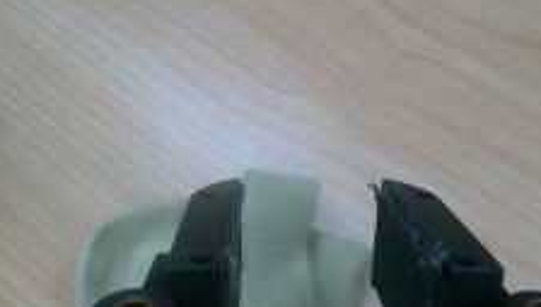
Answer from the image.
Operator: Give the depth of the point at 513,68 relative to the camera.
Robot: 221 mm
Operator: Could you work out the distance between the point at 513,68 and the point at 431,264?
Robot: 171 mm
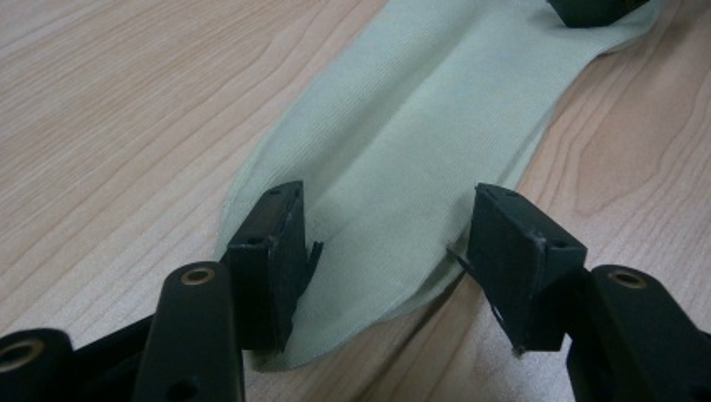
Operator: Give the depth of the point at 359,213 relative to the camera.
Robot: 98 mm
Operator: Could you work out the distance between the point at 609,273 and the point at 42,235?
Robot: 154 mm
